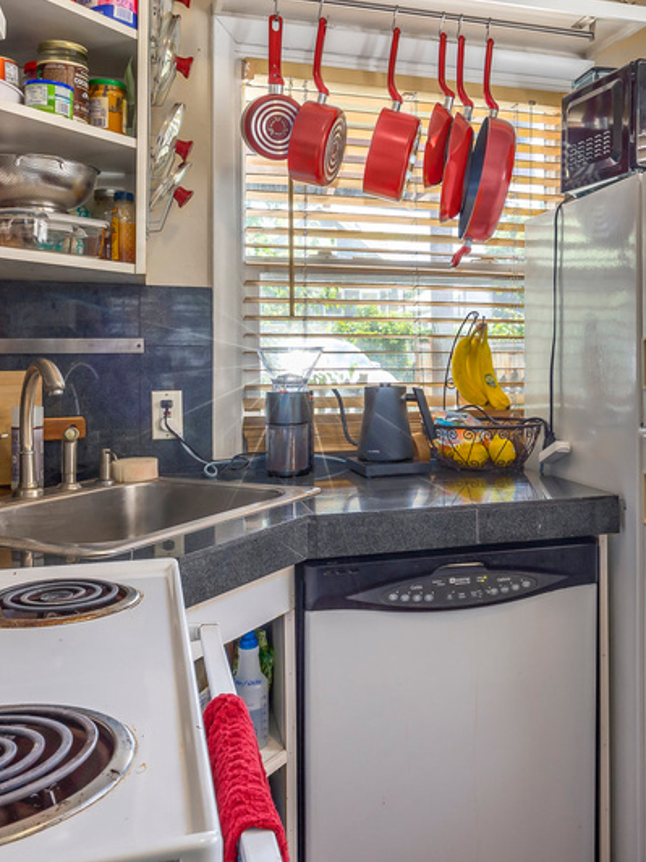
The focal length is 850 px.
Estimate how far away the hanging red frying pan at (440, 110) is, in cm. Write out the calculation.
Opposite edges: (443, 20), (423, 184)
Physical span: about 40.2 cm
Span in the image = sqrt((443 - 423)^2 + (184 - 20)^2) = 165 px
Distance from the camera = focal length * physical span / span in the image = 850 * 40.2 / 165 = 207.1 cm
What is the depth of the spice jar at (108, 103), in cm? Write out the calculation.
Opposite edges: (108, 78), (108, 130)
Physical span: about 10.2 cm
Span in the image = 130 - 78 = 52 px
Distance from the camera = focal length * physical span / span in the image = 850 * 10.2 / 52 = 166.7 cm
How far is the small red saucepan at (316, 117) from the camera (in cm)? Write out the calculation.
Opposite edges: (326, 20), (289, 177)
Physical span: about 36.9 cm
Span in the image = sqrt((326 - 289)^2 + (177 - 20)^2) = 161 px
Distance from the camera = focal length * physical span / span in the image = 850 * 36.9 / 161 = 194.8 cm
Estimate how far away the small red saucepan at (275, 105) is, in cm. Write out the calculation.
Opposite edges: (281, 17), (251, 150)
Physical span: about 32.0 cm
Span in the image = sqrt((281 - 251)^2 + (150 - 17)^2) = 136 px
Distance from the camera = focal length * physical span / span in the image = 850 * 32.0 / 136 = 200.0 cm
